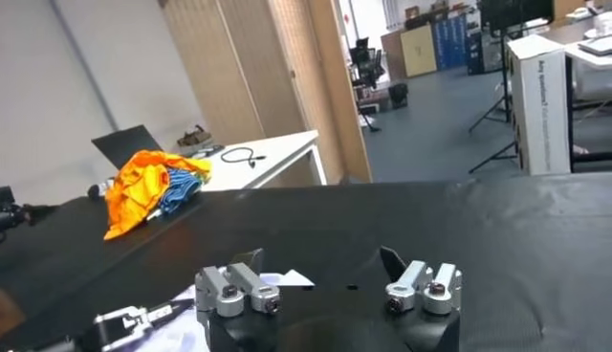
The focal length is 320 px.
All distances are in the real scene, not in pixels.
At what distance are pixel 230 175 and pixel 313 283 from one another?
74.8 centimetres

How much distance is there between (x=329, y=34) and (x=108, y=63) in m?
2.305

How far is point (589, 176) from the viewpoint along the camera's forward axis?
1.521 feet

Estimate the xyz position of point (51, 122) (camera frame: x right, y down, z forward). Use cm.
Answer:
(-216.9, -49.6, 263.2)

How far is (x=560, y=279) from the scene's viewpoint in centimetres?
32.2

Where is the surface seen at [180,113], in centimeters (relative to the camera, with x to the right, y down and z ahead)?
(-153.0, -81.8, 376.1)

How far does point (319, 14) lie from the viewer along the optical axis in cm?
213.9

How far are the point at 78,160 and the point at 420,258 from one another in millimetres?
3223

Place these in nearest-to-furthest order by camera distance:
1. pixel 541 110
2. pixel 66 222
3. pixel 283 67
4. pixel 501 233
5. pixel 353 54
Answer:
1. pixel 501 233
2. pixel 541 110
3. pixel 66 222
4. pixel 283 67
5. pixel 353 54

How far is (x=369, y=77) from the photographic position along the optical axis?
5861 mm

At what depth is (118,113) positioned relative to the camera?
3.109 metres

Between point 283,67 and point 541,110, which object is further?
point 283,67

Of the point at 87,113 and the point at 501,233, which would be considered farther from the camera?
the point at 87,113

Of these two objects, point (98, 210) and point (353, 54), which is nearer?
point (98, 210)

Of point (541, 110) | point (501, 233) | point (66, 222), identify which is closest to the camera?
point (501, 233)

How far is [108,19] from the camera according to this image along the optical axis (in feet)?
10.120

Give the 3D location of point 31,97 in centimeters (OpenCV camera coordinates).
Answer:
(-224.8, -68.6, 253.1)

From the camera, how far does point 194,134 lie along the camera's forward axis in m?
3.702

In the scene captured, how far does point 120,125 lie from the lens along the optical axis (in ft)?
10.264

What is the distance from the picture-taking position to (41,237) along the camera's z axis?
1116 mm

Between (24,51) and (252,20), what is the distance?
198.8 cm

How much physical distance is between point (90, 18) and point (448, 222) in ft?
12.179

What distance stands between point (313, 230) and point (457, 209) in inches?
9.57
